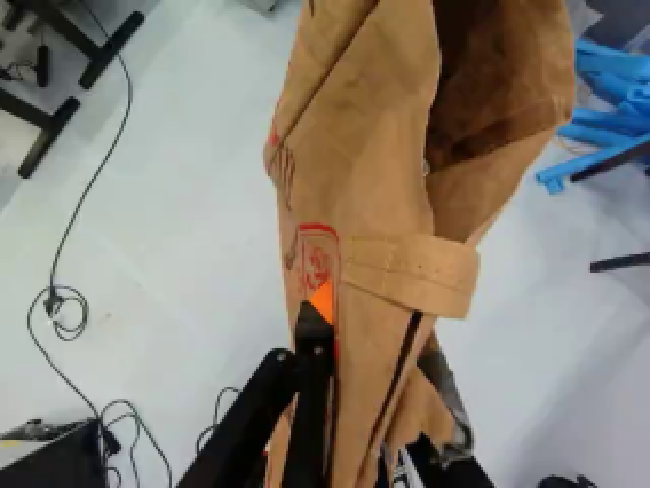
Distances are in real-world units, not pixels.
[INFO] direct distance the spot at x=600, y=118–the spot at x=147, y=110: 2268 millimeters
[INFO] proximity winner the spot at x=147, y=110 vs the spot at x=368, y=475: the spot at x=368, y=475
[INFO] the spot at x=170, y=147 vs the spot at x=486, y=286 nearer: the spot at x=486, y=286
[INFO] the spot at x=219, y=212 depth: 1260 millimeters
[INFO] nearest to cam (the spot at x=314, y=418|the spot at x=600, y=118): the spot at x=314, y=418
